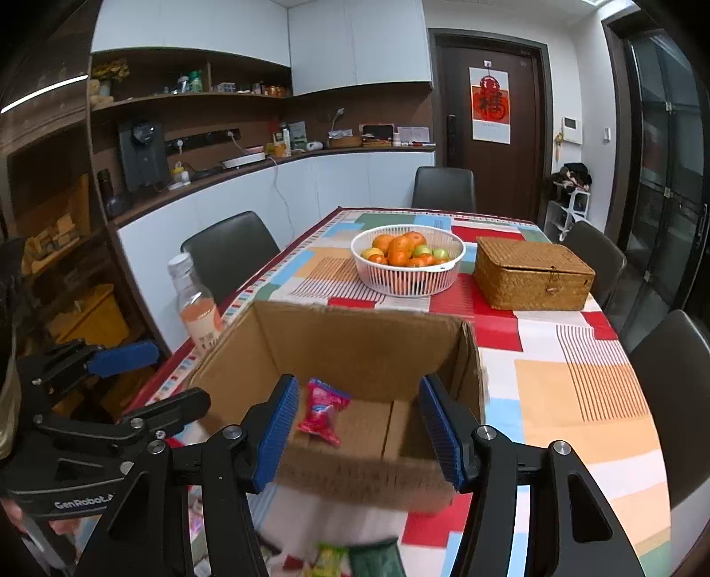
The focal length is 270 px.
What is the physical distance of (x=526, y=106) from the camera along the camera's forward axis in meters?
1.489

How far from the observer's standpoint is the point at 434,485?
0.151 meters

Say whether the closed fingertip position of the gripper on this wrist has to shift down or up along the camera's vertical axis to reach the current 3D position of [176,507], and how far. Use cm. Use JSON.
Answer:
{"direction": "down", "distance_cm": 2.3}

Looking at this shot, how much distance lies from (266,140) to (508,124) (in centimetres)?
202.0

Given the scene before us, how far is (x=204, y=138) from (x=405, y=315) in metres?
1.768

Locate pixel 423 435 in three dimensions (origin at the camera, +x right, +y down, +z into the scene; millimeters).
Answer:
(75, 150, 287)

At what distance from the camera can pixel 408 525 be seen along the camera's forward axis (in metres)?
0.208

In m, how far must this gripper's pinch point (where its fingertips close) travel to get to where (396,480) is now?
0.086

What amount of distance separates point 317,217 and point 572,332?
6.308 feet

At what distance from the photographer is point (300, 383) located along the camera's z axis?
0.353m

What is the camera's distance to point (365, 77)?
138.7cm

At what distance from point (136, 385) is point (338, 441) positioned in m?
1.142

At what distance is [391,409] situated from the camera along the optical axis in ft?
1.057

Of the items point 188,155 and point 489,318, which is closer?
point 489,318

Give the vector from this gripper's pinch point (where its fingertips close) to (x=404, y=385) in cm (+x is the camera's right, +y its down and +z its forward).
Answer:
(5.1, 5.6, 17.8)

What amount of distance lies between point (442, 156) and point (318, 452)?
7.505 feet

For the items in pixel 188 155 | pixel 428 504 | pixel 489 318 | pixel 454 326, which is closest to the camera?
pixel 428 504

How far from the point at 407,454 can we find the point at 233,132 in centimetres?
205.9

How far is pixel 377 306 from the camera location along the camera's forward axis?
1.730 ft

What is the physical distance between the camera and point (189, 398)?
0.117 meters

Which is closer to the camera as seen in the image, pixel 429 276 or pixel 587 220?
pixel 429 276

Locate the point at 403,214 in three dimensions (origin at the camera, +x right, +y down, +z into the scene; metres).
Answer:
(0.179, -0.370, 1.054)

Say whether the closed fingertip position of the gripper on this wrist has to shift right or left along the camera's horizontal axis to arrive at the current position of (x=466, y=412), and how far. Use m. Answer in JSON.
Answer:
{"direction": "right", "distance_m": 0.038}

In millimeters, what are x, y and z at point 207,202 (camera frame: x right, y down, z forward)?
(-668, -453, 1007)

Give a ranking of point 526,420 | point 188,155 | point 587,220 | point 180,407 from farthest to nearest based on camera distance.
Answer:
point 587,220, point 188,155, point 526,420, point 180,407

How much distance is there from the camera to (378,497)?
0.192m

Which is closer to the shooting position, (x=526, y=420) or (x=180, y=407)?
(x=180, y=407)
